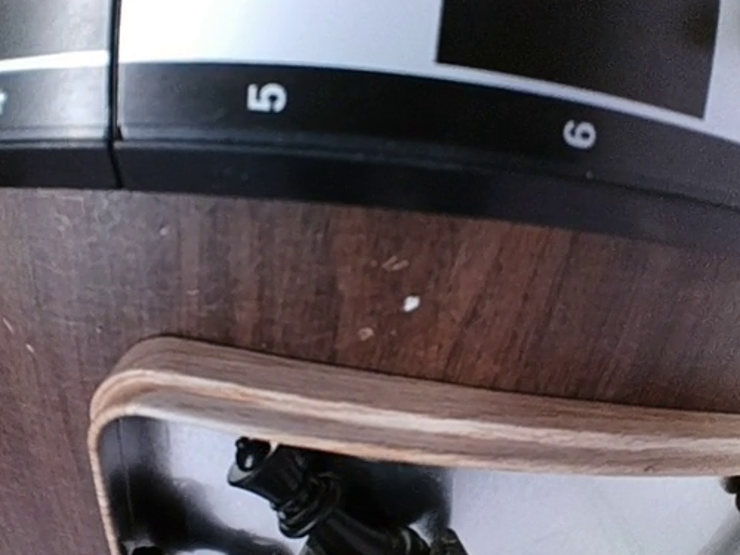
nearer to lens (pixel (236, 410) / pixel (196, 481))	Pixel (236, 410).
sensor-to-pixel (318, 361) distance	8 cm.
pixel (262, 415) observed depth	6 cm.
